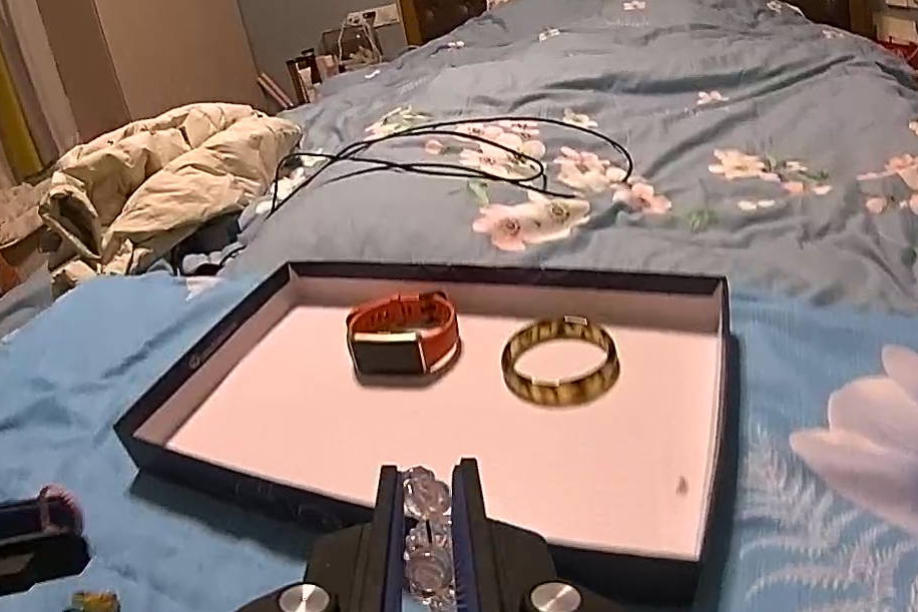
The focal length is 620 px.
Relative to the cloth located at column 137, row 188, is the camera's pointing error a rightward one? Answer: yes
If the goal is to get the cloth located at column 137, row 188 farther from the photo's vertical midline, should I tap its left or right side? Answer: right
